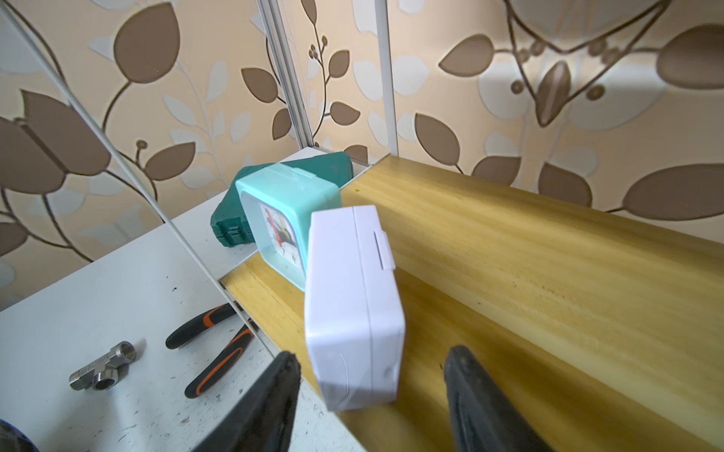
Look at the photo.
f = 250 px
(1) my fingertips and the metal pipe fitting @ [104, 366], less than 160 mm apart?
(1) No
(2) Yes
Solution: (1) No
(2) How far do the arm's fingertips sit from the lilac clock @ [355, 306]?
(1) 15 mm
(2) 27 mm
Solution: (2) 27 mm
